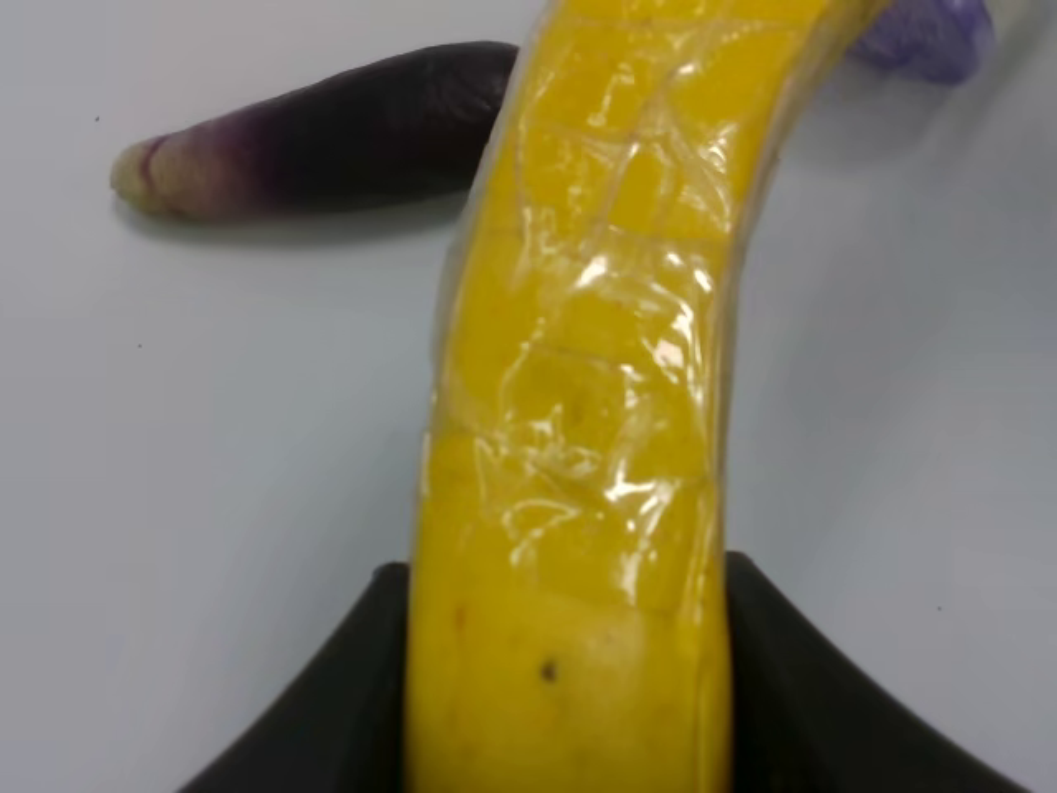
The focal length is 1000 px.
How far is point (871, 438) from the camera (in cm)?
30.3
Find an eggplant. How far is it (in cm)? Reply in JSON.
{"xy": [393, 131], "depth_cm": 29.8}
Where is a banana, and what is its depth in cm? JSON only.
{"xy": [570, 653], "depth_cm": 8.7}
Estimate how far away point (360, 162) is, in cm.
30.4
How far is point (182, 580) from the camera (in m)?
0.333
